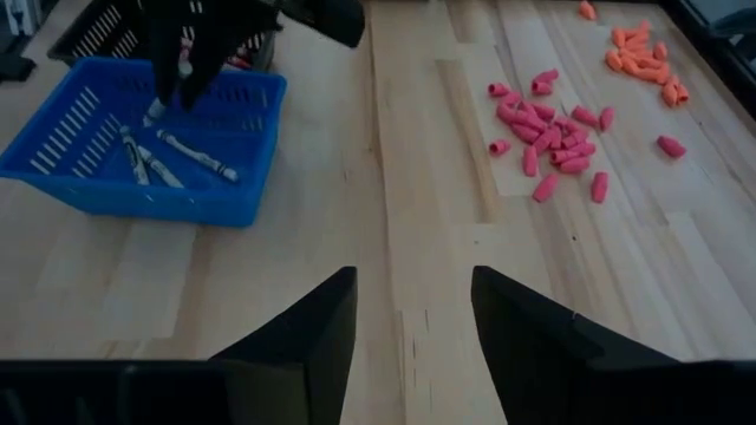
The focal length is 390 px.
Q: If someone blew on the white crayon @ (148, 157) from the side facing away from the middle of the photo, which way would it drift in the image, left or right?
A: right
Q: If my eyes are on the red-pink crayon @ (545, 190) and I'm where the camera is, should I glance left or right to spot the white-tipped crayon @ (201, 157)?
A: left
Q: To grab the red-pink crayon @ (545, 190) from the side while staying clear of the white crayon @ (148, 157), approach from its left or right side, camera's view?
A: right
Q: If the camera image were accidentally flipped horizontally twice, which side of the gripper would the white-tipped crayon @ (201, 157) be on, left or right?
A: left
